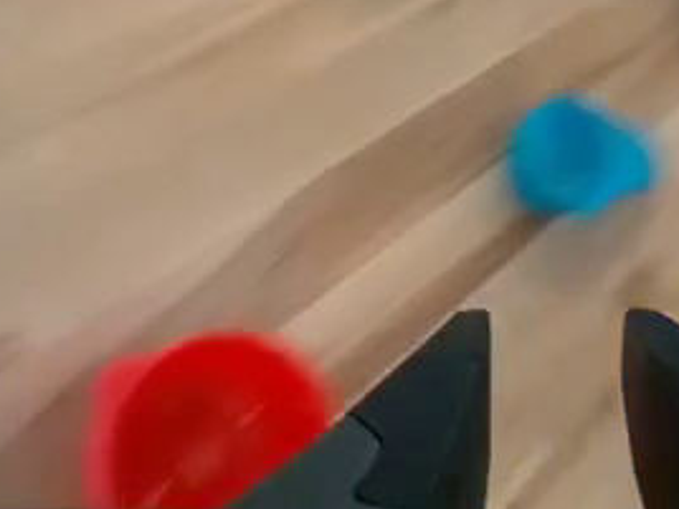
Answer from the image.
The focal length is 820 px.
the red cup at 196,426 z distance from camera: 31 centimetres
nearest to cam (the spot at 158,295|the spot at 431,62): the spot at 158,295
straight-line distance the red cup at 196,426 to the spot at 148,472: 2 centimetres
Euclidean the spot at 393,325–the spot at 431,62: 14 centimetres
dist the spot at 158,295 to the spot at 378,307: 10 centimetres
